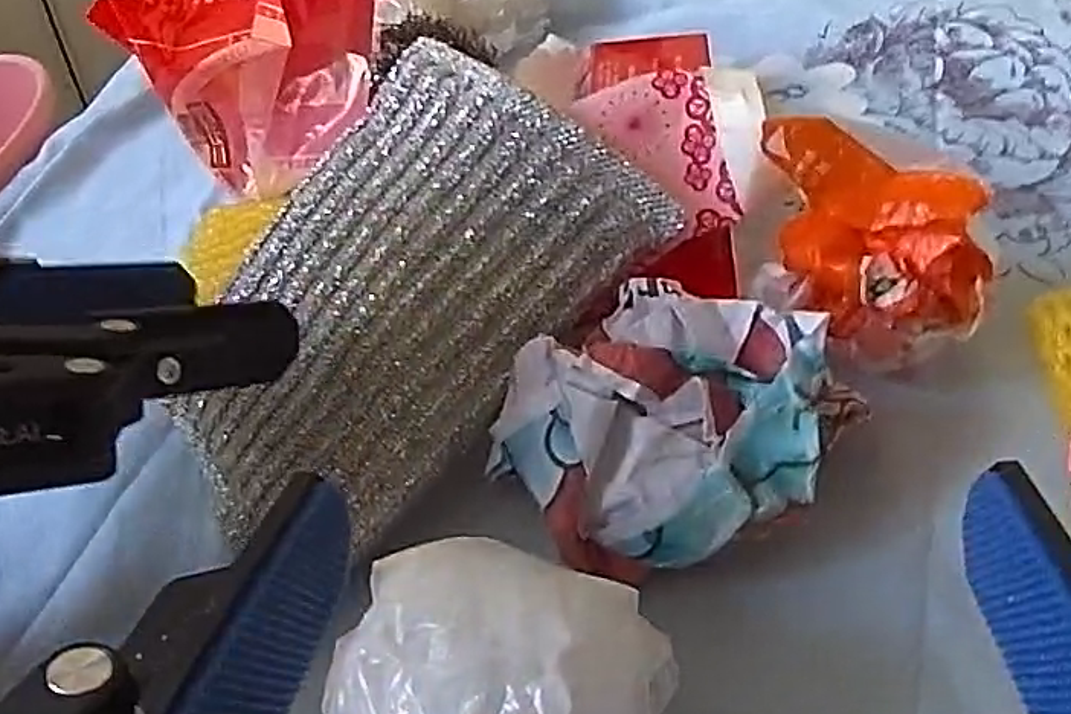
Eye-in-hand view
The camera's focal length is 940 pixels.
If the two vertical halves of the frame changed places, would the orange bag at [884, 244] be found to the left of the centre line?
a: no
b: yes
b
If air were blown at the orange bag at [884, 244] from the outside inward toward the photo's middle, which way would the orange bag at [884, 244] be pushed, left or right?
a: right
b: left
b
